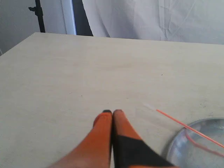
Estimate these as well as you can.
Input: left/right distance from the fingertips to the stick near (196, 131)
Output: Something like 14.7 cm to the right.
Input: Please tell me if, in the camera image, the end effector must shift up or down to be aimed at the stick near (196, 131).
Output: Down, in the image.
